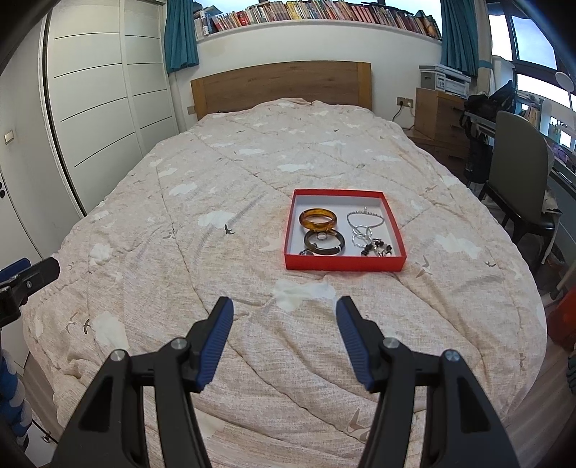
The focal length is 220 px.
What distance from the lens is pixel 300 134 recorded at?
101.9 cm

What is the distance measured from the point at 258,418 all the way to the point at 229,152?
3.060ft

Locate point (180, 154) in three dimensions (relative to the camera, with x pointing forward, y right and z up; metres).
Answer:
(0.969, -0.529, 0.449)

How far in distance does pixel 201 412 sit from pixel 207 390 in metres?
0.034

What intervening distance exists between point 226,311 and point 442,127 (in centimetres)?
195.6

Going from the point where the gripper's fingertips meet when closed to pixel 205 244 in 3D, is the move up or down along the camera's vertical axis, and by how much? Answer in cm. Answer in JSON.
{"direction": "up", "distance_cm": 3.3}

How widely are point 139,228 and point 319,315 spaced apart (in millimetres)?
497

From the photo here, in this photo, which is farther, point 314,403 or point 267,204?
point 267,204

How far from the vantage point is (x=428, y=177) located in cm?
57.2

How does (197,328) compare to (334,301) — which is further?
(334,301)

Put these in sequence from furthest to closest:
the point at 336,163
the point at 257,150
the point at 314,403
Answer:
the point at 257,150 > the point at 336,163 > the point at 314,403

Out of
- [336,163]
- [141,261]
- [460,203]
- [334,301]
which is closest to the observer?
[334,301]

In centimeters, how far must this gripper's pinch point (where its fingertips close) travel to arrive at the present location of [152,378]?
8.7

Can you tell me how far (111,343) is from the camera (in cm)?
26.8

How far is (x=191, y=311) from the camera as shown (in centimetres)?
32.4

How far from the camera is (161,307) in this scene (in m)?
0.337

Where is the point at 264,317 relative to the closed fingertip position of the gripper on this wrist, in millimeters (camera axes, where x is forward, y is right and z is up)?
(172, -30, -70)

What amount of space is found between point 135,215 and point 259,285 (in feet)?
1.585

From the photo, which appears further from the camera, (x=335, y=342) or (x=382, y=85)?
(x=382, y=85)

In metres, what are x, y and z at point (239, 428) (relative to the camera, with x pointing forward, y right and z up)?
(0.185, -0.052, -0.215)

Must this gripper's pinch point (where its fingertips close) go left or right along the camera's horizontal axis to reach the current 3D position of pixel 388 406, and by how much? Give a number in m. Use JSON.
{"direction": "right", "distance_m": 0.028}

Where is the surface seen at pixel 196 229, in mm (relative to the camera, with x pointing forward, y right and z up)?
(474, -202, 31)

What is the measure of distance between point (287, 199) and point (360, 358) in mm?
485

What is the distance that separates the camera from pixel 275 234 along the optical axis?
435mm

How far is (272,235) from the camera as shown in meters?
0.434

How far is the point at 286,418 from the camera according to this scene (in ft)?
0.635

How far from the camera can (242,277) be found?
1.191 ft
